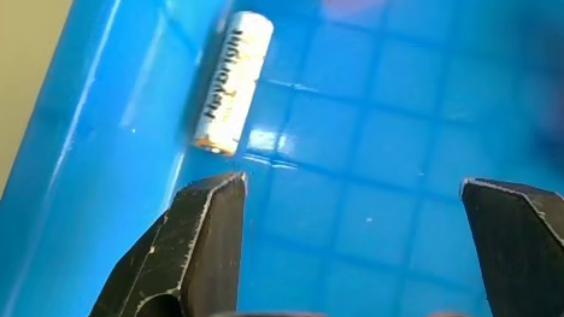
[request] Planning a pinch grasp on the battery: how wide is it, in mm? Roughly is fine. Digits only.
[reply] 13
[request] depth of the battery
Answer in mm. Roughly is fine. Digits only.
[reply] 152
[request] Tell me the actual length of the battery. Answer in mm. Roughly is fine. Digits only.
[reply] 48
